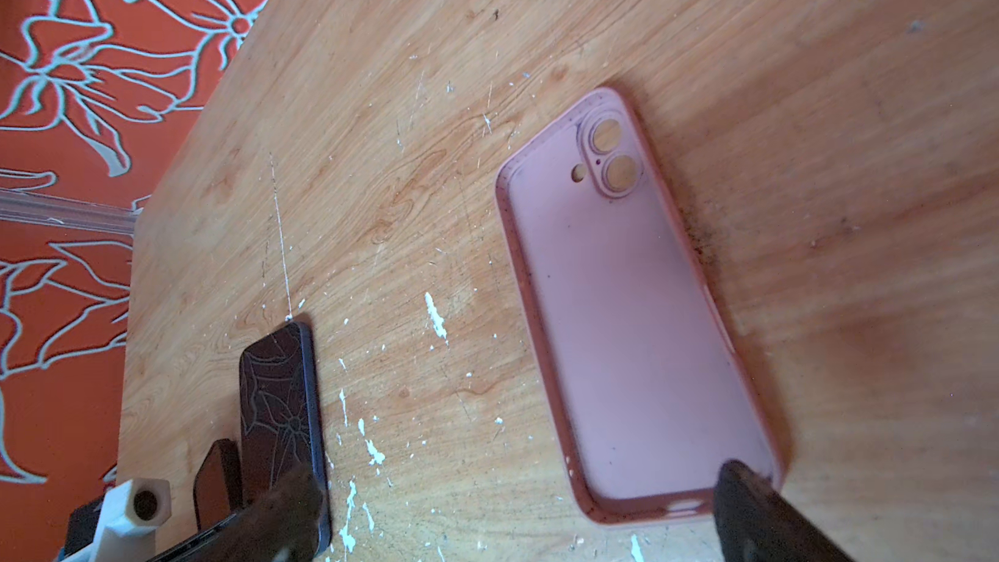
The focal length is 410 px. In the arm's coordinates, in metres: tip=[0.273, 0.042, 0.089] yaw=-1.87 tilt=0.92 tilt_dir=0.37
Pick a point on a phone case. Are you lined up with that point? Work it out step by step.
Phone case: pixel (632, 338)
Going straight down, the gripper lands at: (640, 428)
Gap right in the image ~ -0.001 m
Gap up in the image ~ 0.030 m
Image right, in the arm's axes = (cos(yaw), sin(yaw)) = (cos(-1.87), sin(-1.87)) = (-0.295, -0.956)
Image up, in the arm's axes = (-sin(yaw), cos(yaw)) = (0.956, -0.295)
Move = gap right * image right + gap up * image up = -0.001 * (-0.295, -0.956) + 0.030 * (0.956, -0.295) = (0.029, -0.008) m
Goal = tip + move = (0.273, 0.042) + (0.029, -0.008) = (0.302, 0.034) m
Length of the move = sqrt(0.029**2 + (-0.008)**2) = 0.030 m
Lined up (within 0.02 m)? 0.030 >= 0.02, so no
